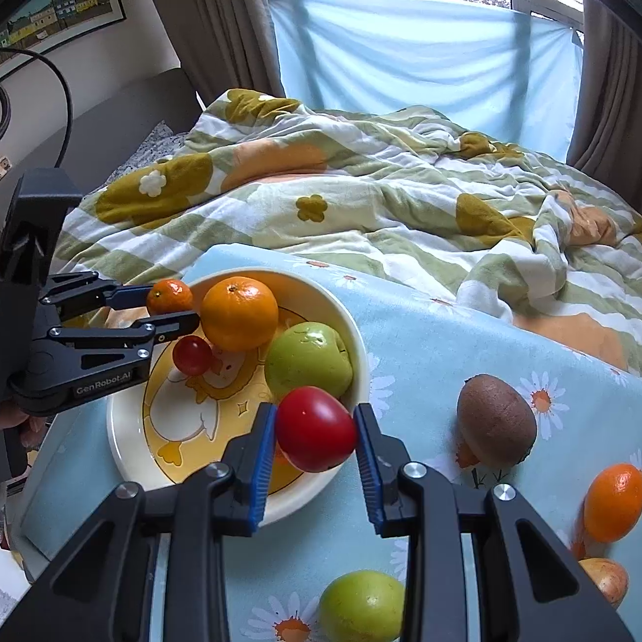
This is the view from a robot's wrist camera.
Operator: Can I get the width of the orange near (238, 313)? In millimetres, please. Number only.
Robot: 56
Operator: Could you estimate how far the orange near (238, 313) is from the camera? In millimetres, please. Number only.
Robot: 199
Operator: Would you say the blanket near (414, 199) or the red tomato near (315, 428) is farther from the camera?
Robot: blanket
